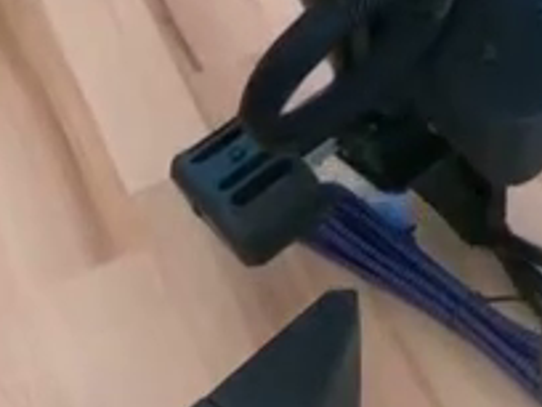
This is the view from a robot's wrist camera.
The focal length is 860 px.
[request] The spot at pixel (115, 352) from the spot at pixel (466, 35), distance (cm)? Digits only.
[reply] 17.4
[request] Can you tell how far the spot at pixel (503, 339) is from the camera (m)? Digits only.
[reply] 0.313
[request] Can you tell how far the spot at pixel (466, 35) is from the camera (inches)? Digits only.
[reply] 9.4
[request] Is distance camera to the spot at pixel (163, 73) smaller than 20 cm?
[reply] no
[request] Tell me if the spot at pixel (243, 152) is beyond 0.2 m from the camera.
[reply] yes
